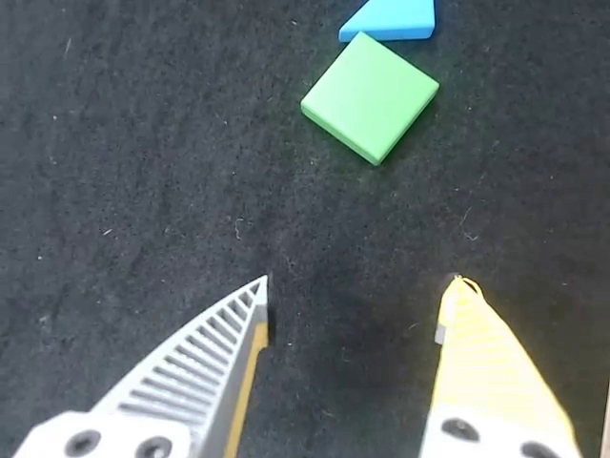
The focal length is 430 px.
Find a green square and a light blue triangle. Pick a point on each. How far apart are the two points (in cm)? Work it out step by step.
Green square: at (370, 94), depth ≈ 15.4 cm
Light blue triangle: at (391, 22), depth ≈ 16.1 cm
Gap across the image ≈ 3.0 cm
Depth gap = 16.1 - 15.4 = 0.7 cm
Total distance = √(gap across the image² + depth gap²) = √(3.0² + 0.7²) = 3.1 cm
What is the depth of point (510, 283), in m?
0.146
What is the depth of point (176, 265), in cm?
15.9
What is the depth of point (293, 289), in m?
0.153
